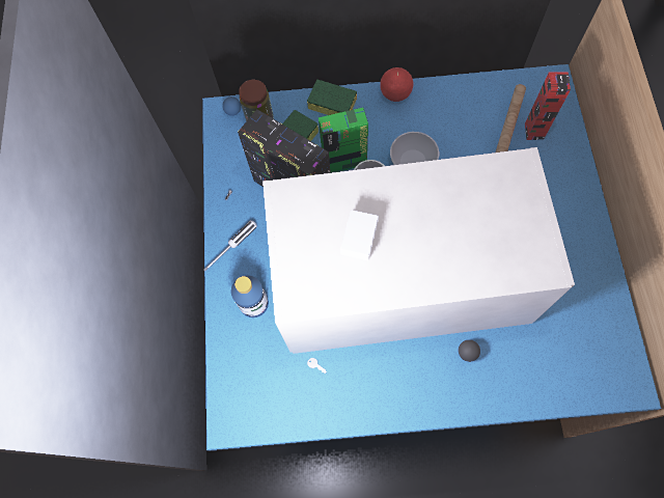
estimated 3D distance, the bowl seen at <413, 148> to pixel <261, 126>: 38 cm
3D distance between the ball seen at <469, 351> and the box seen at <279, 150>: 53 cm
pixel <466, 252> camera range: 105 cm
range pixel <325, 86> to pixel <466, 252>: 59 cm
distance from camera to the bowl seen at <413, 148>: 139 cm
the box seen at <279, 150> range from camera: 117 cm
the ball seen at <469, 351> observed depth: 119 cm
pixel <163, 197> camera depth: 157 cm
